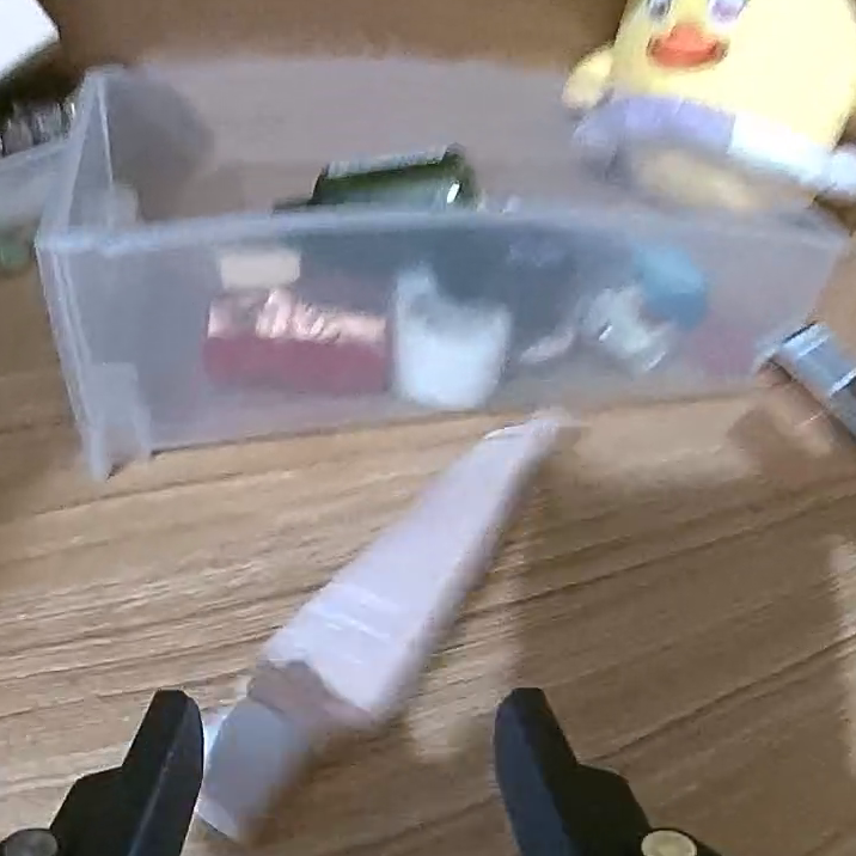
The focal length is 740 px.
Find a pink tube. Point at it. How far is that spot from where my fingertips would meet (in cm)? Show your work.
Where the fingertips would meet: pixel (349, 716), depth: about 13.1 cm
Pink tube: pixel (413, 574), depth: about 17.6 cm
Forward = object depth - fingertip depth = 17.6 - 13.1 = 4.5 cm
Right of the fingertips: about 1.5 cm
Down from the fingertips: about -2.3 cm
Distance = sqrt(forward^2 + right^2 + down^2) = sqrt(4.5^2 + 1.5^2 + (-2.3)^2) = 5.3 cm
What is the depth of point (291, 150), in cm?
29.1
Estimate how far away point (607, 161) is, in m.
0.326
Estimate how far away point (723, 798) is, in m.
0.151
